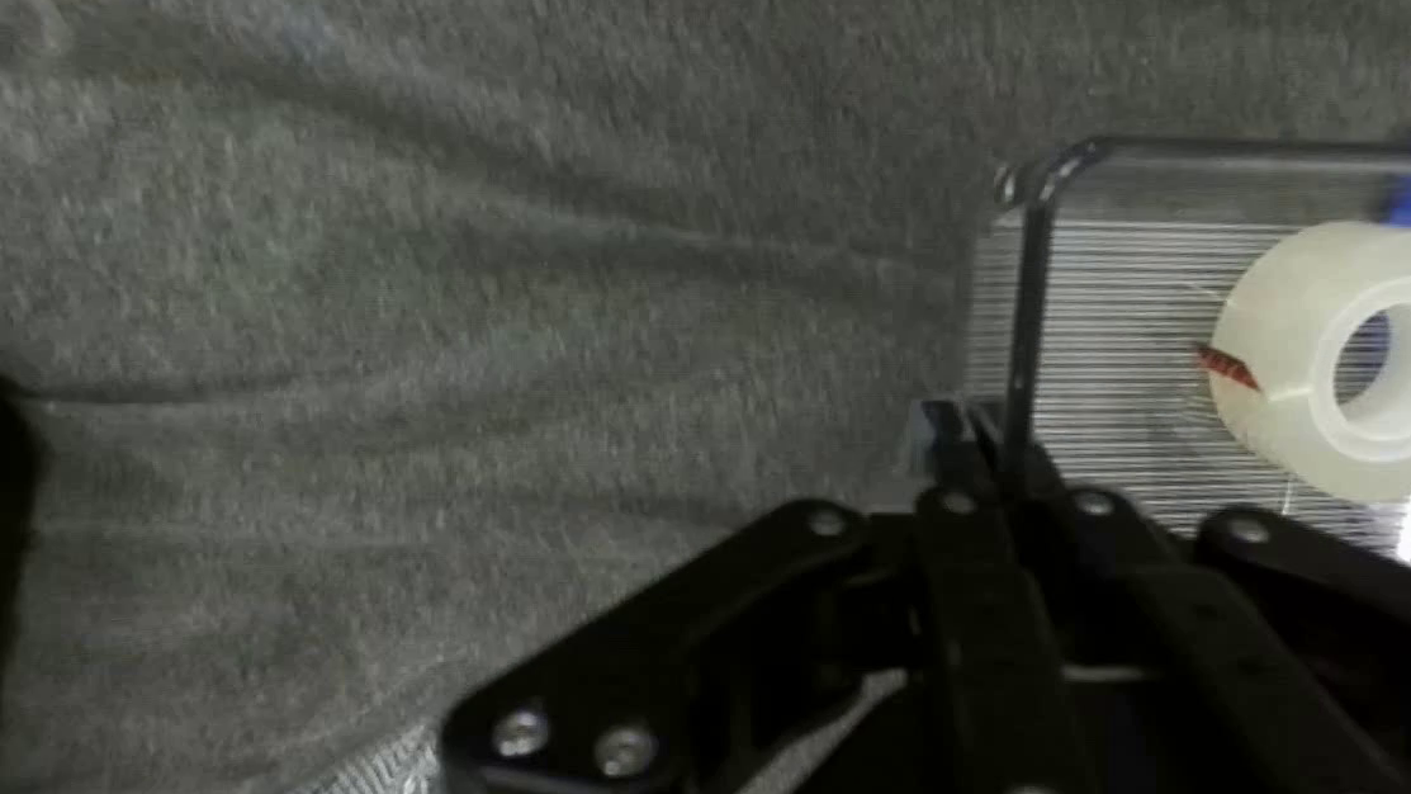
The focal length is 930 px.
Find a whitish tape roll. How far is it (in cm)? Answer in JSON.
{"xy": [1372, 447], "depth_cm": 20.2}
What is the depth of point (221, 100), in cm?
21.5
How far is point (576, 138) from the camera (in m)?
0.226
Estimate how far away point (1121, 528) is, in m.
0.122
